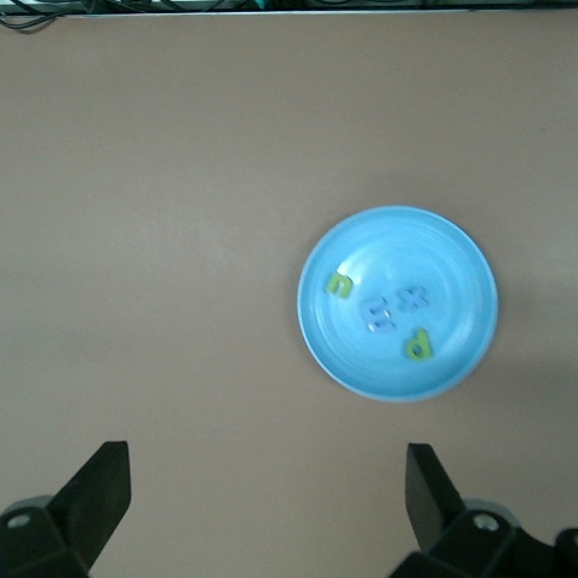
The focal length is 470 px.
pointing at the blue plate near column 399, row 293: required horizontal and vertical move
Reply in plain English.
Pointing the fingers straight at the blue plate calls for a shift of 11.7 cm to the right and 3.2 cm up.
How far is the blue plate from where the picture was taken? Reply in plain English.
The distance from the camera to the blue plate comes out to 49.4 cm.
